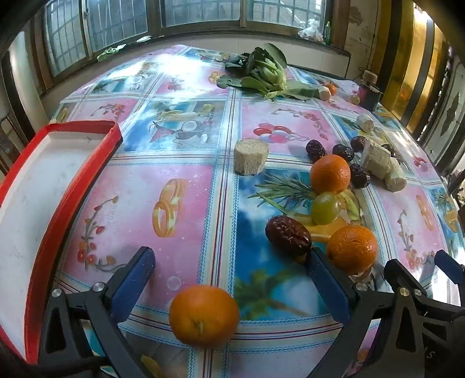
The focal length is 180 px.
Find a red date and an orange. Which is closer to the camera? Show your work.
Red date: pixel (288, 236), depth ≈ 9.7 cm
Orange: pixel (203, 315), depth ≈ 6.1 cm
Depths: 6.1 < 9.7
Closer: orange
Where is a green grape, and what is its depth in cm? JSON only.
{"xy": [325, 208], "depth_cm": 10.6}
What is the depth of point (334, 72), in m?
0.838
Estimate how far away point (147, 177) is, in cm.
14.2
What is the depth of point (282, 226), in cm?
10.0
